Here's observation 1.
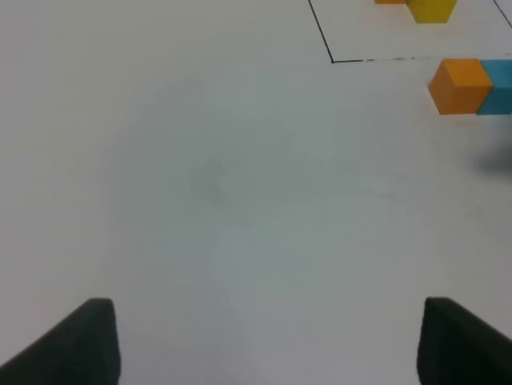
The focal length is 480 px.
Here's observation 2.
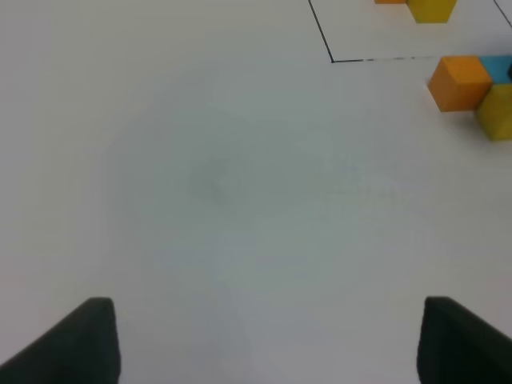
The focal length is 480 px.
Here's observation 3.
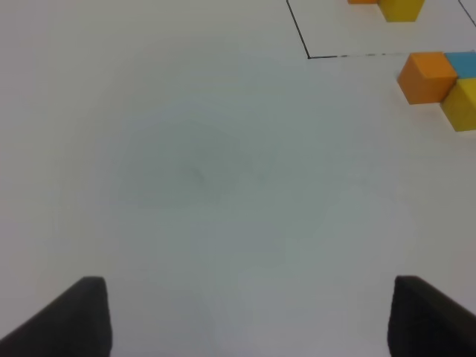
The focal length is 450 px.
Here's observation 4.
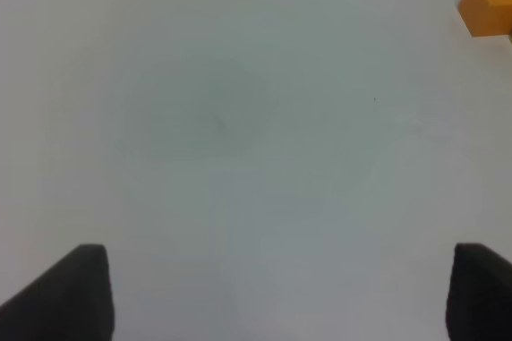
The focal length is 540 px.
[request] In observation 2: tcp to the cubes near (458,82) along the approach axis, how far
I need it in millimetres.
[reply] 368
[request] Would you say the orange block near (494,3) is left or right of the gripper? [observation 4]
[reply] right
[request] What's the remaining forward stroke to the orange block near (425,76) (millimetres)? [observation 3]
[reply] 368
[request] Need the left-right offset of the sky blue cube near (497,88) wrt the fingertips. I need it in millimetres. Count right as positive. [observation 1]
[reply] +225
